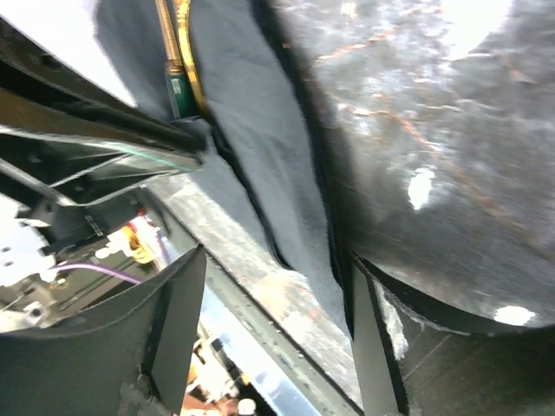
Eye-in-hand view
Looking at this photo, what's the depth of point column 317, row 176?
0.131 m
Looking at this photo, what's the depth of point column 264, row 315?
0.347 m
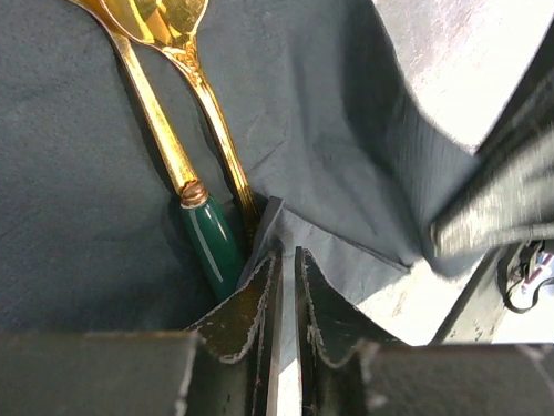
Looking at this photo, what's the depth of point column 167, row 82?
0.114 m
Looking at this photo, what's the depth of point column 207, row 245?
0.130 m
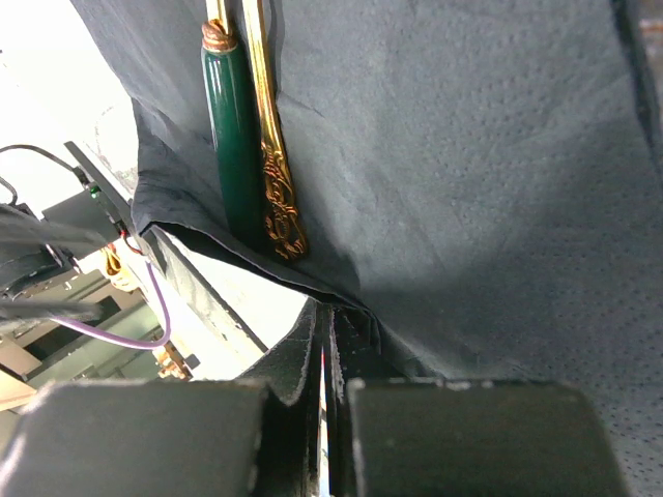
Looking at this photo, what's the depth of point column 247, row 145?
0.119 m
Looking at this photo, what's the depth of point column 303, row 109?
0.094 m
